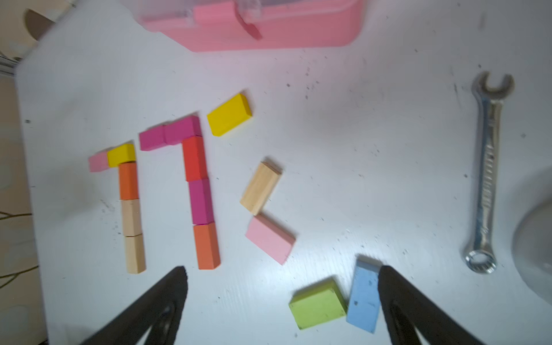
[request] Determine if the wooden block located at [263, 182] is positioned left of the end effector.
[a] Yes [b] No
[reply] a
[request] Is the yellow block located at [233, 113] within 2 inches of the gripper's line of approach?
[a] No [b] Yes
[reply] a
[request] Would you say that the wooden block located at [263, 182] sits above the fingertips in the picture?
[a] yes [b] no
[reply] a
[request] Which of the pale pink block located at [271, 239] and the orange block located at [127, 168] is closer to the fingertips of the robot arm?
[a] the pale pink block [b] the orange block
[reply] a
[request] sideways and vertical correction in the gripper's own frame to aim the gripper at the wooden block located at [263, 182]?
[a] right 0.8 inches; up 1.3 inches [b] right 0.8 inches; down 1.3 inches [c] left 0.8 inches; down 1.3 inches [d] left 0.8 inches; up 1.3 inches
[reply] c
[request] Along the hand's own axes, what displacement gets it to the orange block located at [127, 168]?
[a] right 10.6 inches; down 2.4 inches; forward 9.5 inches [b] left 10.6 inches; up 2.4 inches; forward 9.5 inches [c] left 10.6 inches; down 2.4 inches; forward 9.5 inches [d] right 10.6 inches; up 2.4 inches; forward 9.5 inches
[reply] c
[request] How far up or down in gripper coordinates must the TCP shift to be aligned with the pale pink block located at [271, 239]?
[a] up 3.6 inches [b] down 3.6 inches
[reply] b
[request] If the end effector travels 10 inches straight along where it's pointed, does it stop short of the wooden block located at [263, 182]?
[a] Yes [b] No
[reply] b
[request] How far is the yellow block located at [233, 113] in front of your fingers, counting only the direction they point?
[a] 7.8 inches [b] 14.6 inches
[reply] a
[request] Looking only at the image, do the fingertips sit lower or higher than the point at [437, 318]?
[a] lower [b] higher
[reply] b
